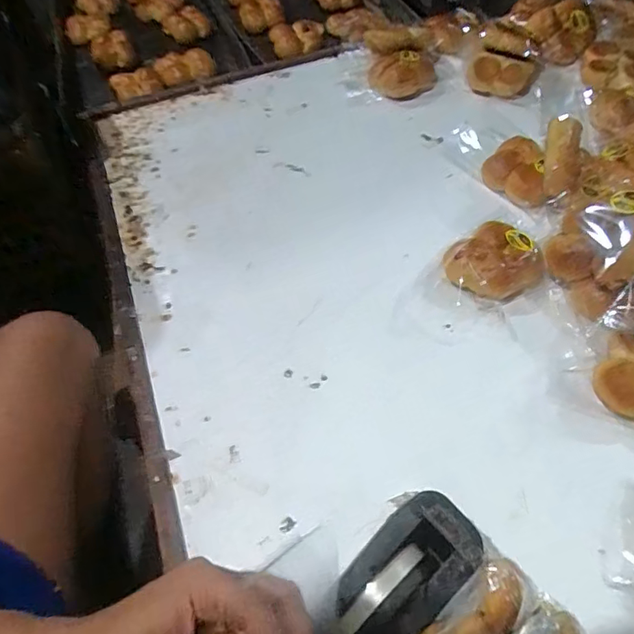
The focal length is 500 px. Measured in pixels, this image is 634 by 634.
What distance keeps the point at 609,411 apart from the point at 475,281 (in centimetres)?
20.3

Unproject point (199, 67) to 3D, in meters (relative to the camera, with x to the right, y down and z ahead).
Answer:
(-0.267, -0.569, 1.117)

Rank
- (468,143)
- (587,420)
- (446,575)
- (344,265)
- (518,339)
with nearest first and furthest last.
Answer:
(446,575)
(587,420)
(518,339)
(344,265)
(468,143)

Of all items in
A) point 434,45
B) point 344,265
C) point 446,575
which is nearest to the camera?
point 446,575

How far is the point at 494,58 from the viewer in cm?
84.3

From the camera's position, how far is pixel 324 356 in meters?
0.603

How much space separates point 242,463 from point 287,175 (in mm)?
450

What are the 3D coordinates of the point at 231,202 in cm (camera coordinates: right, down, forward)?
(-13.1, -17.5, 75.9)

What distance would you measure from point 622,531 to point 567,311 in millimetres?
237

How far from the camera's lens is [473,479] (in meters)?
0.518

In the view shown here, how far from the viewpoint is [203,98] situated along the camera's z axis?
2.987 ft

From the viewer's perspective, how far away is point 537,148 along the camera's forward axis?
0.717m

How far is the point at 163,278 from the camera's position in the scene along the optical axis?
0.686m

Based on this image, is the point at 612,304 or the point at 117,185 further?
the point at 117,185

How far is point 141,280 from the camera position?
68.9 centimetres

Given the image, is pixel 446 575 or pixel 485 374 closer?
pixel 446 575

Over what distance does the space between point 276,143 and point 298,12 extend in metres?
0.771

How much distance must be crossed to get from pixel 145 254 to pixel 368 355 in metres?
0.352

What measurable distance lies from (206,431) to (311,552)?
171mm

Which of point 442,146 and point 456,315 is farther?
point 442,146

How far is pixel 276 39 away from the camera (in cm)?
116.1

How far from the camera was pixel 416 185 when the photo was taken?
755 mm

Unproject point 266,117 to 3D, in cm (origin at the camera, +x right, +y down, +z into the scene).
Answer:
(-9.1, -35.9, 88.0)
